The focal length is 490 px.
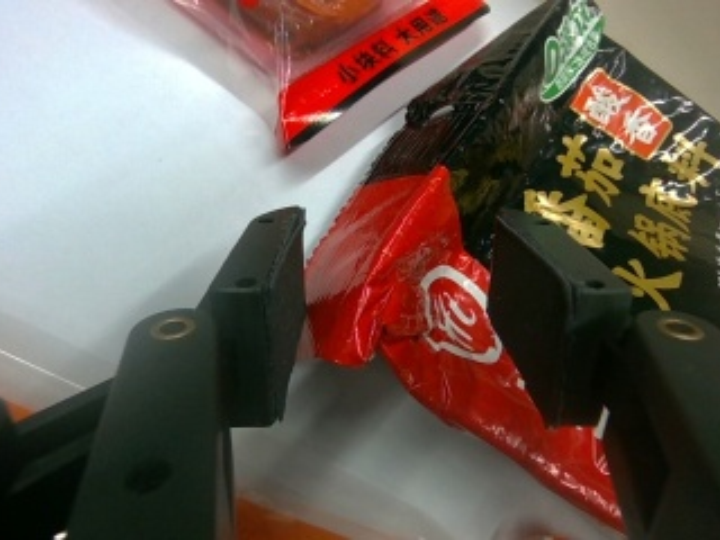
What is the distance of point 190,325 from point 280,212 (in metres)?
0.038

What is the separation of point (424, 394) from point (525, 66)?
94 mm

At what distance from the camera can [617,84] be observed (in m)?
0.158

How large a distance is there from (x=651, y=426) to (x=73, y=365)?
107mm

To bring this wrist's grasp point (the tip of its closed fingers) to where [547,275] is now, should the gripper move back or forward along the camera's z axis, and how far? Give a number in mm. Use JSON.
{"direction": "back", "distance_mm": 27}

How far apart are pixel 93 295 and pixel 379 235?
0.066 meters

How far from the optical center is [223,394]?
0.069 m

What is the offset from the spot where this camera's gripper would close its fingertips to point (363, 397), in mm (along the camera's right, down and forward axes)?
(-6, 35, 10)

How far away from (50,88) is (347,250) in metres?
0.094

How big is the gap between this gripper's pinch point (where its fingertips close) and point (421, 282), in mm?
11

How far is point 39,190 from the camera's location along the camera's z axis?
11.8cm

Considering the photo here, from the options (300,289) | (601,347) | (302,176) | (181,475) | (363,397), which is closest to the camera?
(181,475)

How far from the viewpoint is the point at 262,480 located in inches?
4.12

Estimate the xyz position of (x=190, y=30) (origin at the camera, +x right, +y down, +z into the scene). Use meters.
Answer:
(-0.052, -0.074, 0.151)

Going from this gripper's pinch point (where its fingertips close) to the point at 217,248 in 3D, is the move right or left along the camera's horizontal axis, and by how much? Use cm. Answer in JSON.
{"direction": "left", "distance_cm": 4.3}

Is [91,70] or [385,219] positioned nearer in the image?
[385,219]

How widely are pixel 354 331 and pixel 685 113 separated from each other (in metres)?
0.144

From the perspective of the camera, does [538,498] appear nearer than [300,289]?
No

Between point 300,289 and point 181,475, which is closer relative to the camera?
point 181,475

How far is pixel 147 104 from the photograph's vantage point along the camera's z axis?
136 millimetres

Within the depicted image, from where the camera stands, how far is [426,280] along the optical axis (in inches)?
4.44

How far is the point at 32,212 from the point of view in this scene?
0.380ft

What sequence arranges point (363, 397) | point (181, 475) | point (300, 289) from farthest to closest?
point (363, 397) → point (300, 289) → point (181, 475)

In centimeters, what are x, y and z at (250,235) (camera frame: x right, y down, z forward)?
(-2.1, -0.7, 9.5)

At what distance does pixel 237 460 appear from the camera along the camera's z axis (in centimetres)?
10.5

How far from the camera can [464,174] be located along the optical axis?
0.116 meters

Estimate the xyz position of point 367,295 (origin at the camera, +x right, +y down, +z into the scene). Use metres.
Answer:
(0.002, 0.005, 0.094)
